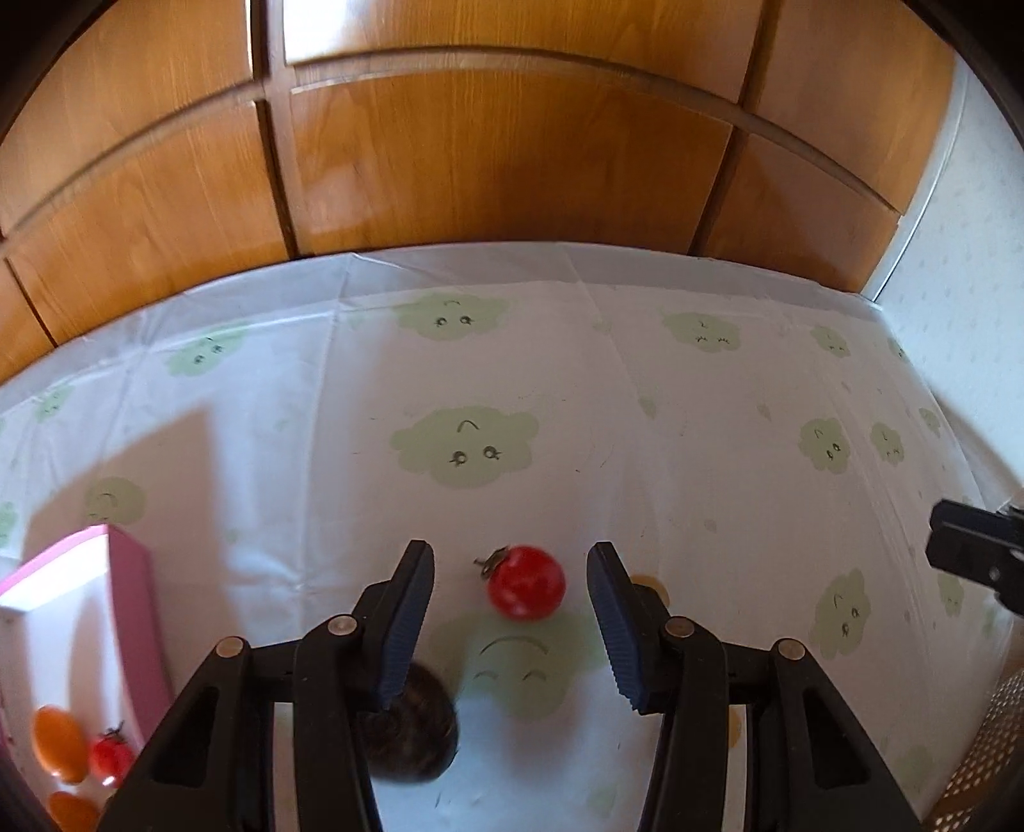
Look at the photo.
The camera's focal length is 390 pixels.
**Question:** Looking at the picture, what's the actual width of the red cherry tomato in mm? Reply in plain English.
**Answer:** The real width of the red cherry tomato is roughly 28 mm.

**Question:** Order the red cherry tomato and the dark brown fruit by distance to the camera: which is closest? Reply in plain English.
**Answer:** Comparing how far the red cherry tomato and the dark brown fruit are from the camera, the nearer is the dark brown fruit.

**Question:** Measure how far the dark brown fruit near (x=409, y=730) and the red cherry tomato near (x=525, y=581) are from each other. Measure in mm. Reply in plain English.
**Answer:** The estimated distance from the red cherry tomato to the dark brown fruit is 64 mm.

